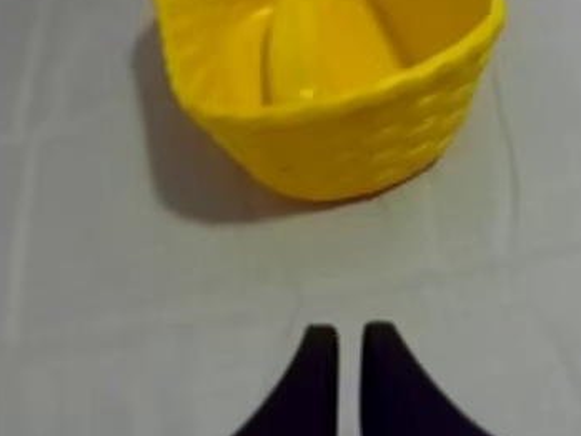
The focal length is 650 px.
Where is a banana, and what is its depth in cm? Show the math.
Location: (295, 40)
Endpoints: (269, 38), (319, 36)
Span in pixels = sqrt((319 - 269)^2 + (38 - 36)^2) = 50 px
Real span: about 3.9 cm
Depth = focal length * real span / span in pixels = 650 * 3.9 / 50 = 50.7 cm
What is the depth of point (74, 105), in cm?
50.2
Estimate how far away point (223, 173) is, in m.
0.445
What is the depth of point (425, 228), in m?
0.405
